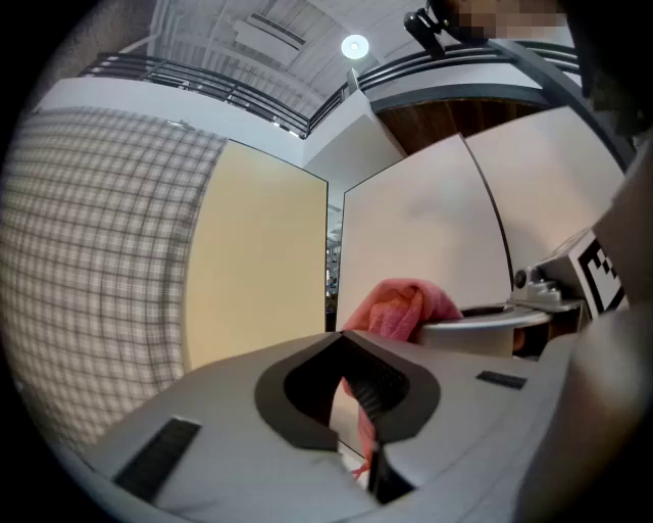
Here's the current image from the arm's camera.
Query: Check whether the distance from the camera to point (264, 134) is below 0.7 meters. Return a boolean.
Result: False
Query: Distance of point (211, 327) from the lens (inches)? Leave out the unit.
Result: 18.5
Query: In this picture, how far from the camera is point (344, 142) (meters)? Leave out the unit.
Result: 0.966
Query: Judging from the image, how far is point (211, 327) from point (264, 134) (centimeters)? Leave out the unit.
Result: 171.4
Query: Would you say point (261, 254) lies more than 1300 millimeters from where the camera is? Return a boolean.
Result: False
